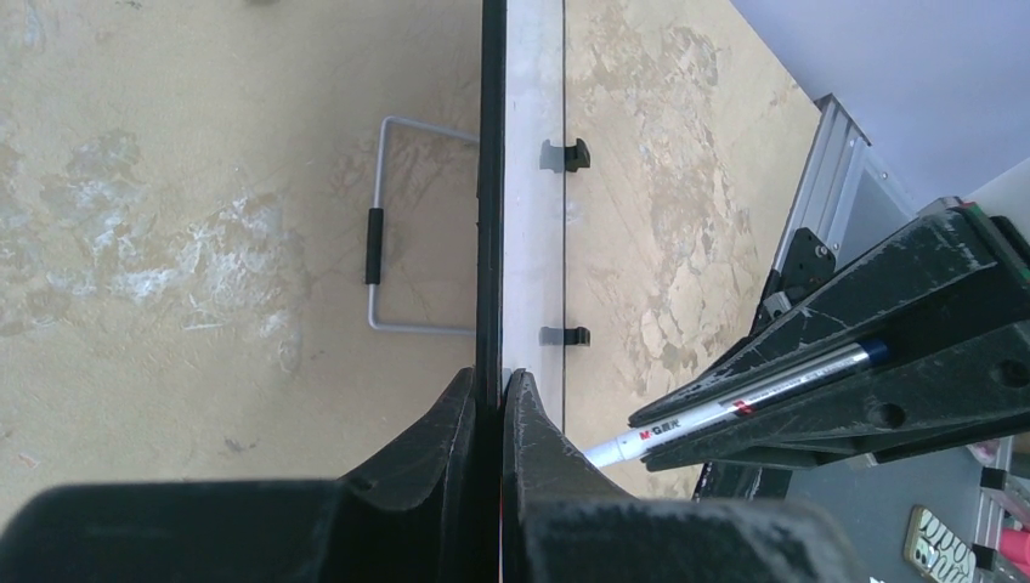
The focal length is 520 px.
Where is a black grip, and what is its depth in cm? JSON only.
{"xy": [373, 243], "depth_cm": 35.7}
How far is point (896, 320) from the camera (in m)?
0.167
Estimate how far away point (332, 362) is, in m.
0.343
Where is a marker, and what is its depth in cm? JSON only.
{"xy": [860, 355], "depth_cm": 17.3}
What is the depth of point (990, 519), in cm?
74.0
